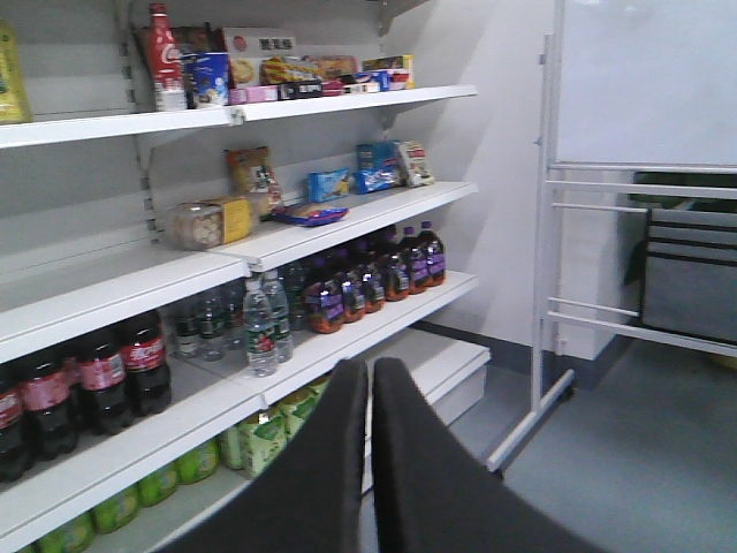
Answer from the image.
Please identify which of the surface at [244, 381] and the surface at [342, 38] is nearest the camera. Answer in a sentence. Of the two, the surface at [244, 381] and the surface at [342, 38], the one nearest the camera is the surface at [244, 381].
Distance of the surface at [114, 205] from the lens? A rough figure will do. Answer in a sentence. The estimated depth of the surface at [114, 205] from the camera is 1.3 m.
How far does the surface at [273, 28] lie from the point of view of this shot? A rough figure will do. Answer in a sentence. From the lens, the surface at [273, 28] is about 1.5 m away.
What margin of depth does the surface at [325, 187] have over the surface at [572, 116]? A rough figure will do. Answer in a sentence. Compared with the surface at [572, 116], the surface at [325, 187] is farther from the lens by 0.3 m.
